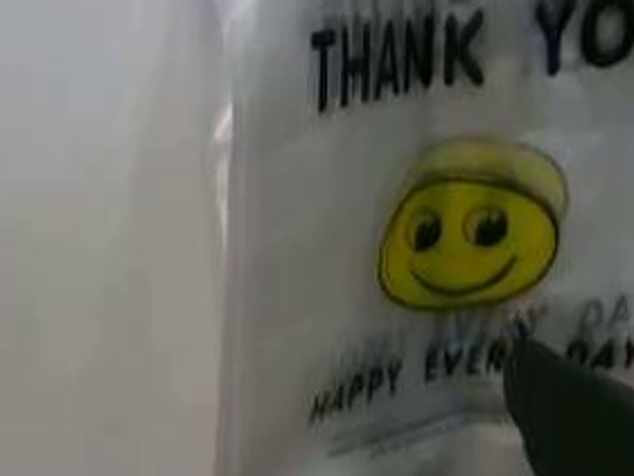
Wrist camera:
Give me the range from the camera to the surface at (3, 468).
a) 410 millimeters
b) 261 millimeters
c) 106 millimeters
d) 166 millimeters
a) 410 millimeters

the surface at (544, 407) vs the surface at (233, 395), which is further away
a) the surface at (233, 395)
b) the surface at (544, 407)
a) the surface at (233, 395)

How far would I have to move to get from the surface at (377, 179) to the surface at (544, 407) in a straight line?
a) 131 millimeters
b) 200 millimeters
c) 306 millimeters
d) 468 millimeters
c) 306 millimeters

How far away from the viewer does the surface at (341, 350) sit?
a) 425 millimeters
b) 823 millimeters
a) 425 millimeters

